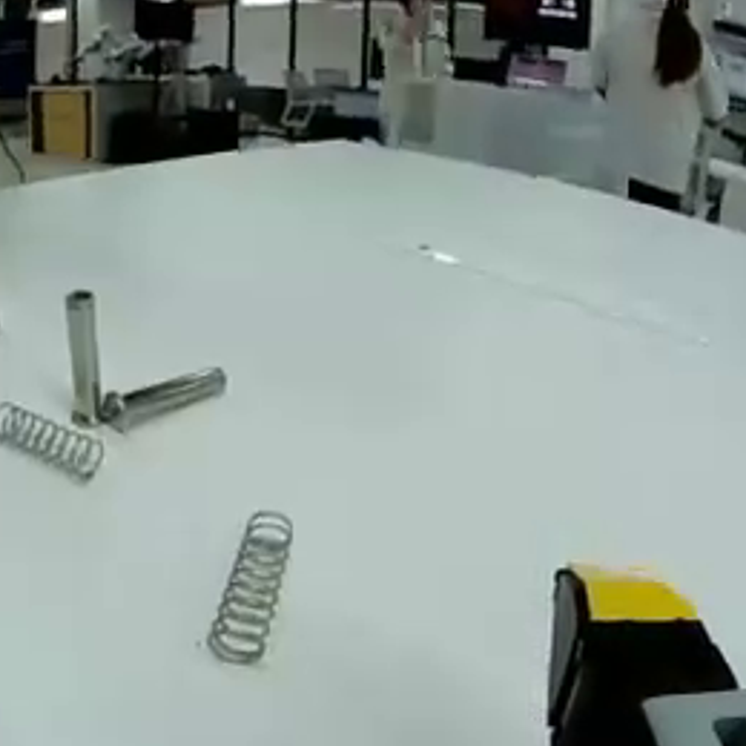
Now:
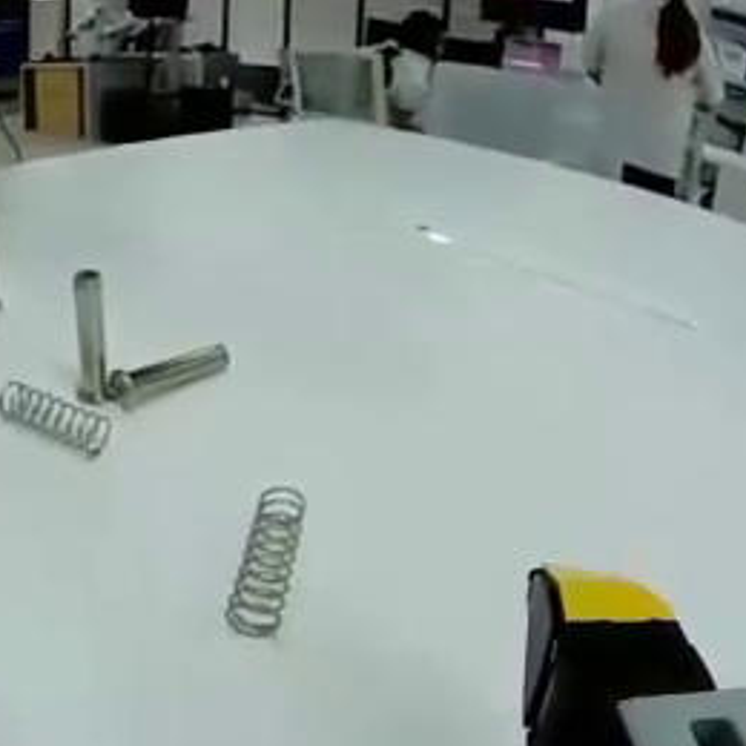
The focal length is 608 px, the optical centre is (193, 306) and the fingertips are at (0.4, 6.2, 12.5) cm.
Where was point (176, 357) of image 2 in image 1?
[172, 380]
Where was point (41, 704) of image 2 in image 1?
[24, 723]
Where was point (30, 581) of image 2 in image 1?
[16, 603]
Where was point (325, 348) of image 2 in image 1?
[323, 371]
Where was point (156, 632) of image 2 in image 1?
[140, 656]
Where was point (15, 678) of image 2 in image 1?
out of view
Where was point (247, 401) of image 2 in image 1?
[242, 424]
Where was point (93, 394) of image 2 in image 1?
[87, 417]
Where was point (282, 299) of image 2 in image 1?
[281, 322]
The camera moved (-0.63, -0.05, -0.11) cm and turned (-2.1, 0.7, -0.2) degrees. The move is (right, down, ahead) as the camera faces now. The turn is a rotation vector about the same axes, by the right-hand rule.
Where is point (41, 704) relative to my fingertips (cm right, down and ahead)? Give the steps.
Match in image 1: (24, 723)
Lens distortion: too large to triangulate
Depth ≈ 13.0 cm
Right of the camera ≈ -4.0 cm
Down from the camera ≈ 10.4 cm
From the fingertips = (right, down, depth) - fingertips = (-4.0, 10.4, 13.0) - (0.4, 6.2, 12.5) = (-4.4, 4.2, 0.5) cm
Between the fingers? no
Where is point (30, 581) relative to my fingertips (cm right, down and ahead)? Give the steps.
Match in image 1: (16, 603)
Lens distortion: too large to triangulate
Depth ≈ 17.1 cm
Right of the camera ≈ -5.1 cm
Down from the camera ≈ 8.6 cm
From the fingertips = (right, down, depth) - fingertips = (-5.1, 8.6, 17.1) - (0.4, 6.2, 12.5) = (-5.5, 2.4, 4.6) cm
Between the fingers? no
